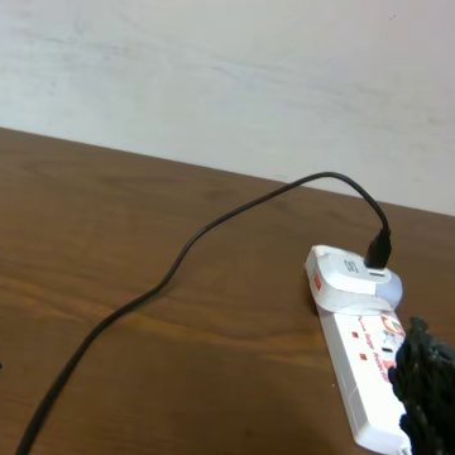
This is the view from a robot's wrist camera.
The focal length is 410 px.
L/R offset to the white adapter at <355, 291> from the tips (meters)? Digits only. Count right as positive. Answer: 0.138
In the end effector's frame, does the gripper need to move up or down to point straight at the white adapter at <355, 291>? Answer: down
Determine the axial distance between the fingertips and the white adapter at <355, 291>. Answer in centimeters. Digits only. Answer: 20.6
